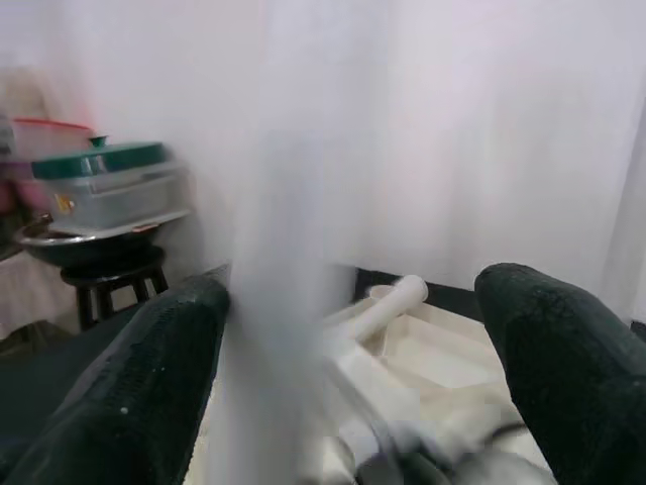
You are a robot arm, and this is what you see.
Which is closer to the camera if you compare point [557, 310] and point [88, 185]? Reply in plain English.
Checking point [557, 310] against point [88, 185], the one with less depth is point [557, 310].
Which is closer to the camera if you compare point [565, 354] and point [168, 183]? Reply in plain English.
Checking point [565, 354] against point [168, 183], the one with less depth is point [565, 354].
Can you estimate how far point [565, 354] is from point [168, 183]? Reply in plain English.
In the real scene, point [168, 183] and point [565, 354] are separated by 106.6 cm, point to point.
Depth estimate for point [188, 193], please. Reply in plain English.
From where the picture was taken, point [188, 193] is about 100.4 cm away.
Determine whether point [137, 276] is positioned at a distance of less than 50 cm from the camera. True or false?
false
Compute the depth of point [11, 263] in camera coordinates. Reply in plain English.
Relative to the camera, point [11, 263] sits at a depth of 93.1 cm.
